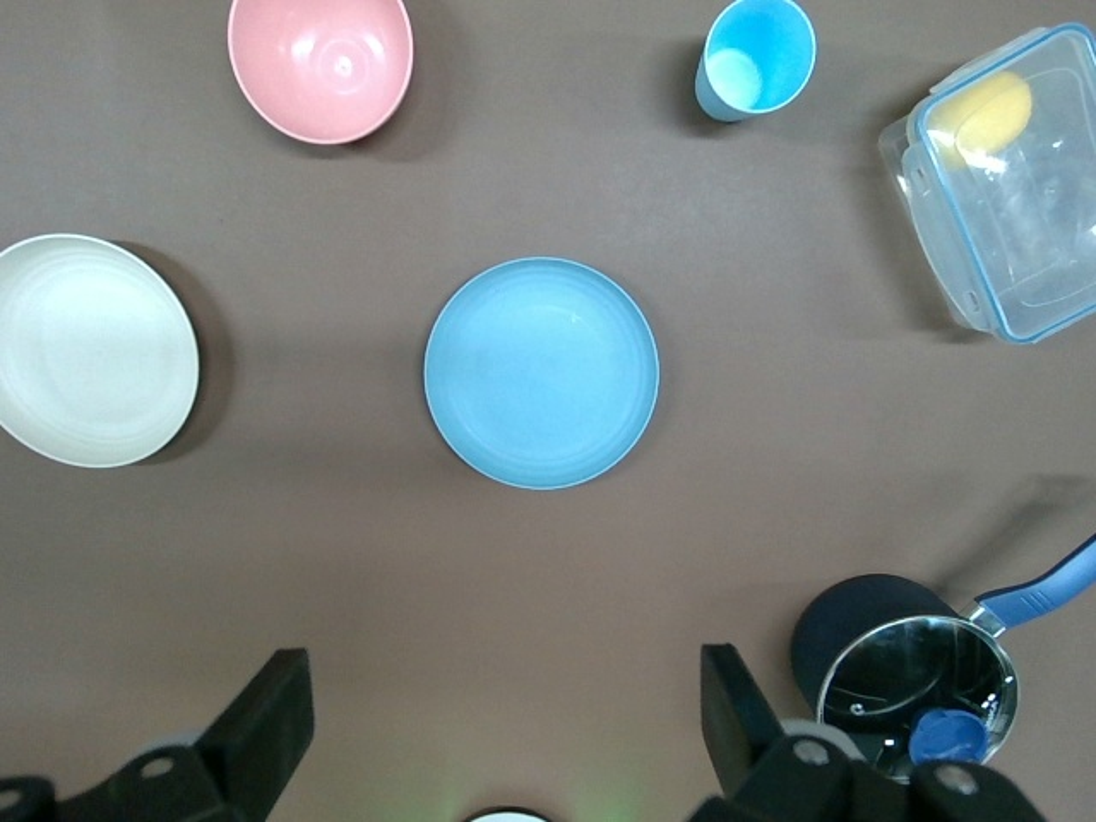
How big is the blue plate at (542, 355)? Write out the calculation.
Real size ≈ 19.8 cm
Opposite edges: (425, 373), (658, 373)
Size in the image = 658 - 425 = 233 px
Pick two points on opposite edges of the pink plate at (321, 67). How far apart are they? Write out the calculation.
Real size ≈ 13.3 cm
Opposite edges: (235, 71), (410, 71)
Size in the image = 410 - 235 = 175 px
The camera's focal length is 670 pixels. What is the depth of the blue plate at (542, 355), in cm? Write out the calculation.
Distance = focal length × real size / size in the image = 670 × 19.8 / 233 = 56.9 cm
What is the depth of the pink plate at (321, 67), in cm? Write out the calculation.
Distance = focal length × real size / size in the image = 670 × 13.3 / 175 = 50.9 cm
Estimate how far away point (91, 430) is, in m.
0.565
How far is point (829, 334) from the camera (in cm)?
57.2
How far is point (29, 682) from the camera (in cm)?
63.0
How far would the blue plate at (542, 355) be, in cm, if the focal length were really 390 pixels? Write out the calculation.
Distance = focal length × real size / size in the image = 390 × 19.8 / 233 = 33.1 cm
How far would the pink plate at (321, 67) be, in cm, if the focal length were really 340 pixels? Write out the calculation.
Distance = focal length × real size / size in the image = 340 × 13.3 / 175 = 25.8 cm
